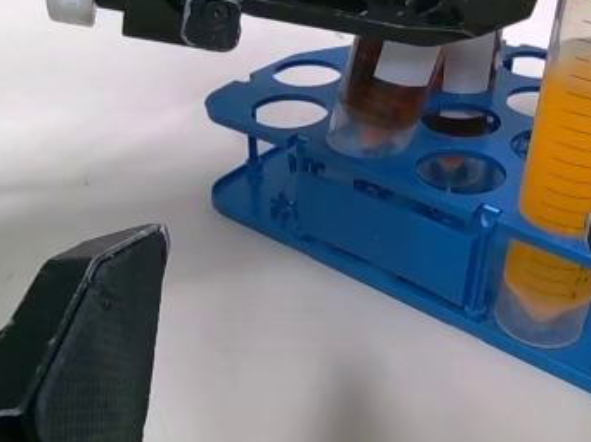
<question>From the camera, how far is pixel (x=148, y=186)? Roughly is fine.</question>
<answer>28 centimeters</answer>
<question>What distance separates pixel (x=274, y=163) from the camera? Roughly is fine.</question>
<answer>27 centimeters</answer>
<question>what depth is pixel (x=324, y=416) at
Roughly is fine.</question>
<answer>18 centimeters</answer>
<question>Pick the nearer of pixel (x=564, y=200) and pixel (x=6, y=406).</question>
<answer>pixel (x=6, y=406)</answer>
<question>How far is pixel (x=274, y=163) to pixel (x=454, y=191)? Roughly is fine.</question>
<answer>9 centimeters</answer>
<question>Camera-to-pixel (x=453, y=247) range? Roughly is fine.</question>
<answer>20 centimeters</answer>
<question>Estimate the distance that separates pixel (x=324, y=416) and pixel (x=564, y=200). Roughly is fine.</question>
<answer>8 centimeters</answer>
